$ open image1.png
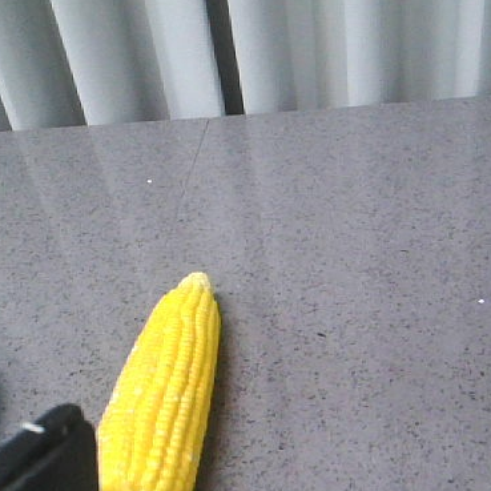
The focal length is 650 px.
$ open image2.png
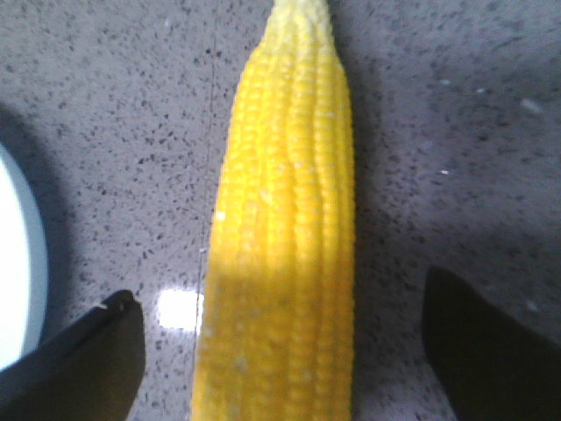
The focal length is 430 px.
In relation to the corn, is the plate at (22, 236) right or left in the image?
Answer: left
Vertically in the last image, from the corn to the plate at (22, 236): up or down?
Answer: up
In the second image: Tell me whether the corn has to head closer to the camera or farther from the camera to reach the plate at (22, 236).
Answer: farther
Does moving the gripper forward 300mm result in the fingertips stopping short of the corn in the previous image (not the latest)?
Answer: Nope
